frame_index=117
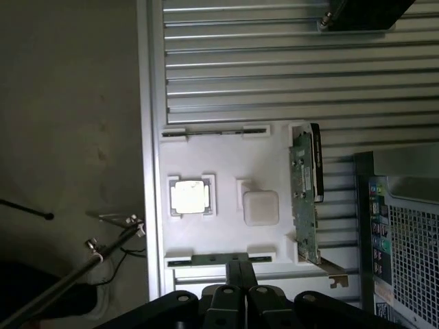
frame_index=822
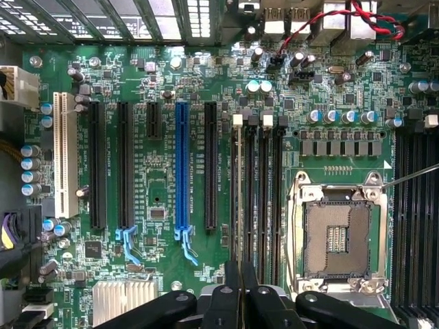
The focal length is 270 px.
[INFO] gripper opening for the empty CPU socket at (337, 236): 49 mm
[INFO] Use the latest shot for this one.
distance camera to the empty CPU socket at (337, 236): 204 mm
